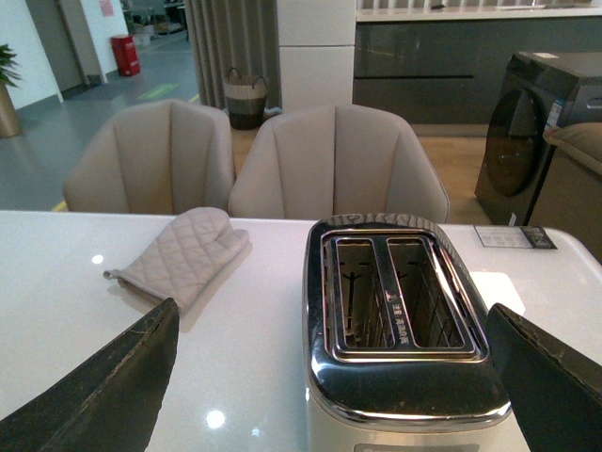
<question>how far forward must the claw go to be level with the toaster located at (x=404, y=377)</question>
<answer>roughly 9.8 centimetres</answer>
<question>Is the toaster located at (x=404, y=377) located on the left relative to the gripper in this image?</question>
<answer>no</answer>
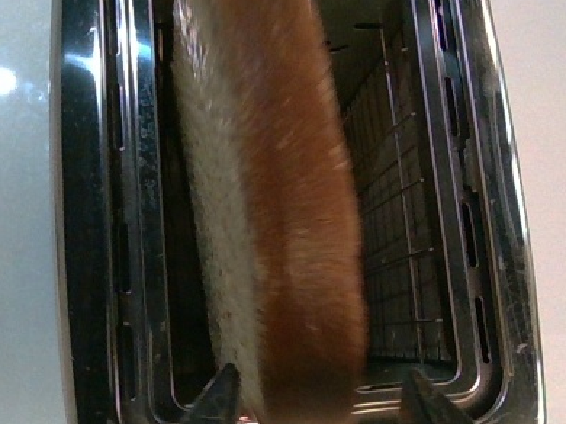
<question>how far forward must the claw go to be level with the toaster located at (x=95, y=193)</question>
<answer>roughly 8.4 centimetres</answer>
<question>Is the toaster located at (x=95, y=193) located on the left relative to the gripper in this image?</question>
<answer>yes</answer>
